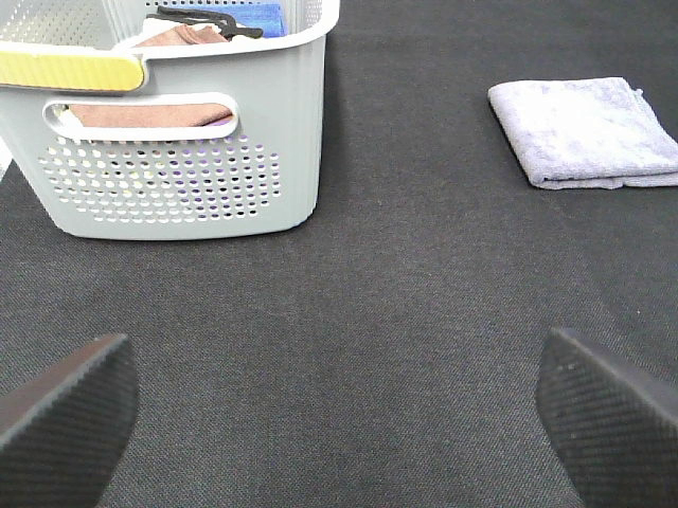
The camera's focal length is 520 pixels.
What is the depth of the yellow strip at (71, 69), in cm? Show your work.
Physical size ≈ 1.9 cm
Endpoints: (71, 89), (72, 54)
Size in the image = √((72 − 71)² + (89 − 54)²) = 35 px
Depth = focal length × physical size / size in the image = 520 × 1.9 / 35 = 28.2 cm
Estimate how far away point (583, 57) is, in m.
0.62
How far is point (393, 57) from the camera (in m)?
0.62
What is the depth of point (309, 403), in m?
0.35
